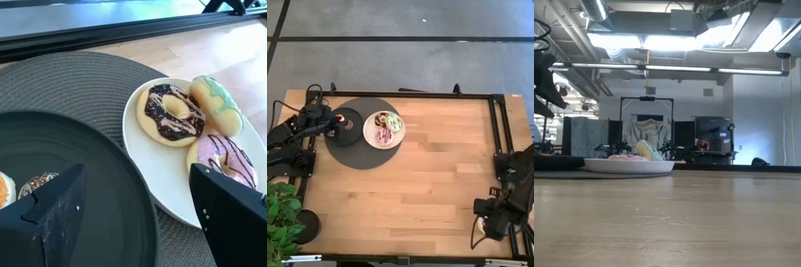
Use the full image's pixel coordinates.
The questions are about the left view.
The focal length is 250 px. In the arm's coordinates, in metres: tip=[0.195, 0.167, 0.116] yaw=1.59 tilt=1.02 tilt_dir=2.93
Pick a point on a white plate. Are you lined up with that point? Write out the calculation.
White plate: at (176, 202)
Where the gripper would land, going straight down: (76, 237)
Offset right in the image ≈ 0.089 m
Offset up in the image ≈ 0.034 m
Image right, in the arm's axes = (cos(yaw), sin(yaw)) = (cos(1.59), sin(1.59)) = (-0.019, 1.000)
Image up, in the arm's axes = (-sin(yaw), cos(yaw)) = (-1.000, -0.019)
Move = offset right × image right + offset up × image up = 0.089 × (-0.019, 1.000) + 0.034 × (-1.000, -0.019) = (-0.036, 0.088) m
Target = tip + move = (0.195, 0.167) + (-0.036, 0.088) = (0.159, 0.255) m
Distance to move = √((-0.036)² + 0.088²) = 0.095 m
Lined up (within 0.02 m)? 0.095 ≥ 0.02, so no
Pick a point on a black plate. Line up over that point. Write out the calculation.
Black plate: at (98, 168)
Where the gripper would land, going straight down: (76, 237)
Offset right in the image ≈ 0.011 m
Offset up in the image ≈ 0.057 m
Image right, in the arm's axes = (cos(yaw), sin(yaw)) = (cos(1.59), sin(1.59)) = (-0.019, 1.000)
Image up, in the arm's axes = (-sin(yaw), cos(yaw)) = (-1.000, -0.019)
Move = offset right × image right + offset up × image up = 0.011 × (-0.019, 1.000) + 0.057 × (-1.000, -0.019) = (-0.057, 0.010) m
Target = tip + move = (0.195, 0.167) + (-0.057, 0.010) = (0.138, 0.177) m
Distance to move = √((-0.057)² + 0.010²) = 0.058 m
Lined up before the move (within 0.02 m)? 0.058 ≥ 0.02, so no
